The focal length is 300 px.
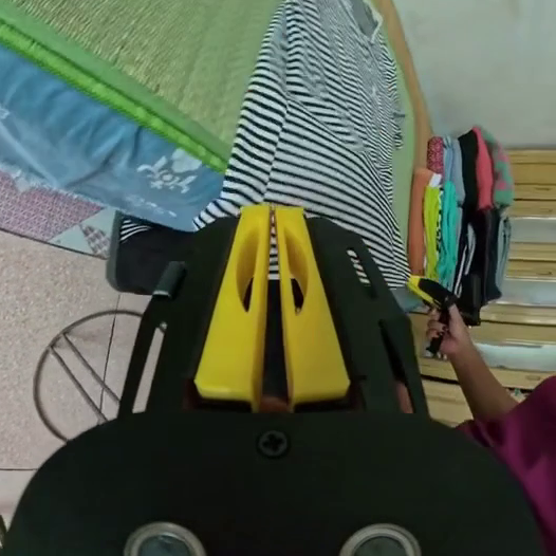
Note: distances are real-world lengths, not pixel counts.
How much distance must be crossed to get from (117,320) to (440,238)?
1.453 meters

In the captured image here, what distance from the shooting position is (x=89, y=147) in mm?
263

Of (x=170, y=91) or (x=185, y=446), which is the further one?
(x=170, y=91)

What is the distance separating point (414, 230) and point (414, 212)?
3.49 inches

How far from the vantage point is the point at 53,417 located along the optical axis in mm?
898

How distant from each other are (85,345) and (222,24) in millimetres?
1101

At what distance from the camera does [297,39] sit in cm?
40.9

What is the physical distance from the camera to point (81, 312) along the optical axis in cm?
94.1

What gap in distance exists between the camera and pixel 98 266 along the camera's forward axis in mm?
963

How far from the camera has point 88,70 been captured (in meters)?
0.180

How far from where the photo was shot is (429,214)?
1314 millimetres

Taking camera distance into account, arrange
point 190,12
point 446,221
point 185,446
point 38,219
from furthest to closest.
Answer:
1. point 446,221
2. point 38,219
3. point 190,12
4. point 185,446

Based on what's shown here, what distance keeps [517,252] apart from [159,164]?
2636 millimetres

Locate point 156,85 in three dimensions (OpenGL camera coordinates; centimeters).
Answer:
(-12.3, 18.8, -24.1)

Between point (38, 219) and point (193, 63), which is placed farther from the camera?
point (38, 219)

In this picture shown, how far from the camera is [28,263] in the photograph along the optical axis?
29.93 inches

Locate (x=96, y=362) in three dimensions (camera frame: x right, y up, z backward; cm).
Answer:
(-68.4, -34.7, -101.5)

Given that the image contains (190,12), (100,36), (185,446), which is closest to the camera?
(185,446)

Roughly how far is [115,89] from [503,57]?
6.550ft

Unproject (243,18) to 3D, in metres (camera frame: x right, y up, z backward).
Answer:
(-0.050, 0.373, -0.325)

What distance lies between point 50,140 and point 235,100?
229mm

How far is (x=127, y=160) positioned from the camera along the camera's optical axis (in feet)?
0.962

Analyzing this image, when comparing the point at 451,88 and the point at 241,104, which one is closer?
the point at 241,104
